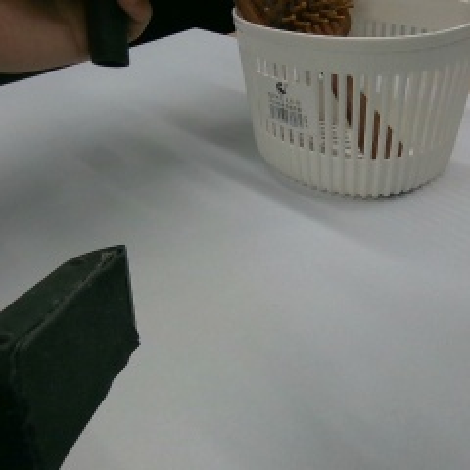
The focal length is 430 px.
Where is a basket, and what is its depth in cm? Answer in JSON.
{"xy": [355, 108], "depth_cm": 23.7}
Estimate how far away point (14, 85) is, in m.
0.487
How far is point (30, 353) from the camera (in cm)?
5.6
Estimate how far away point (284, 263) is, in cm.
23.7
